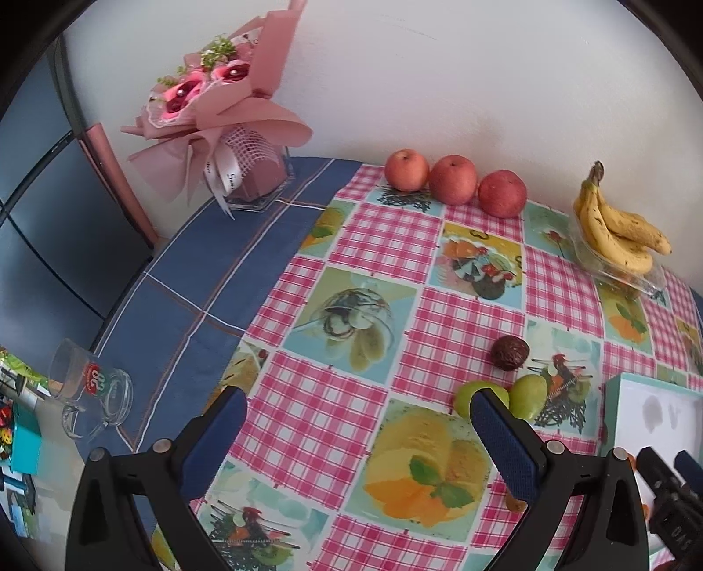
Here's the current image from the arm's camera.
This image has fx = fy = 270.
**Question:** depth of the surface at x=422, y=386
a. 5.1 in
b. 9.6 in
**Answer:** b.

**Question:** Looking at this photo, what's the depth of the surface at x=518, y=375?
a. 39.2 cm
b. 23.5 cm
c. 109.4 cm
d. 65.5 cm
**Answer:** b.

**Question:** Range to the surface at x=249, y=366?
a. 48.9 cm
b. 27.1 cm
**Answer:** b.

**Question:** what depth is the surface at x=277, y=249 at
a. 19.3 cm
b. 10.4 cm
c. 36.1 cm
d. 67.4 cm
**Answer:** c.

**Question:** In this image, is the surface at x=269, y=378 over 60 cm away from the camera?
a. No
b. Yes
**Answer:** a.

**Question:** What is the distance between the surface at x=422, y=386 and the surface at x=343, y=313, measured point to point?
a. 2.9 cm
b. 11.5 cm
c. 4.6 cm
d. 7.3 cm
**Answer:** b.

